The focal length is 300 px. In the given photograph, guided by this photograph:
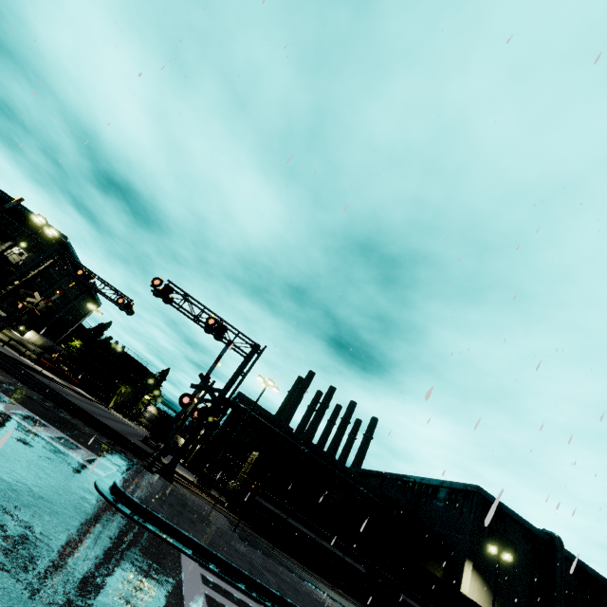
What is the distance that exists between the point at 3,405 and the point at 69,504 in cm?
663

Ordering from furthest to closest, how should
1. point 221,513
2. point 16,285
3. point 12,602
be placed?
1. point 16,285
2. point 221,513
3. point 12,602

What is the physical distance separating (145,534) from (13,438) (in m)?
4.02

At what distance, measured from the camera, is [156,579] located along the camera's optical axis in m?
5.23

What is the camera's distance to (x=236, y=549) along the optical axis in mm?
10242

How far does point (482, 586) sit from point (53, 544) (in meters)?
46.7

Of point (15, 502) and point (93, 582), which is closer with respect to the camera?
point (93, 582)

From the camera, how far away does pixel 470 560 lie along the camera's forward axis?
33750 mm

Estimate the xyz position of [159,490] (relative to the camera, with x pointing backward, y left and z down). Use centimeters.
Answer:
(-1144, 541, 706)

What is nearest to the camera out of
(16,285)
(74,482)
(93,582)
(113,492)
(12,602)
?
(12,602)

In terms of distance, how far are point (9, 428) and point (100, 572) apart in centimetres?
615

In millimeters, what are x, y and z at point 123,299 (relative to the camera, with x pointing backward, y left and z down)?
(-26656, 15785, -375)

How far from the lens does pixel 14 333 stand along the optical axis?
4512 cm

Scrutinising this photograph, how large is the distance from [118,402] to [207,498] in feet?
218

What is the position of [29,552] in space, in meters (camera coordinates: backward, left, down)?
(-3.75, 3.38, 3.07)

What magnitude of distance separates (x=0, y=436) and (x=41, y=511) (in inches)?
135

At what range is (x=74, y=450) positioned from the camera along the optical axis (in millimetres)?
10242

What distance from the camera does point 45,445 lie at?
862 centimetres

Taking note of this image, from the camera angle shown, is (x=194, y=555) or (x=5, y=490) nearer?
(x=5, y=490)

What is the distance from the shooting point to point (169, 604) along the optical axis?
4707mm

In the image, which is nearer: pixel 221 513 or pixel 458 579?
pixel 221 513

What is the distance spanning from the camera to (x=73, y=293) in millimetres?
53906

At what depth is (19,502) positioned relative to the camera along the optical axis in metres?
4.73
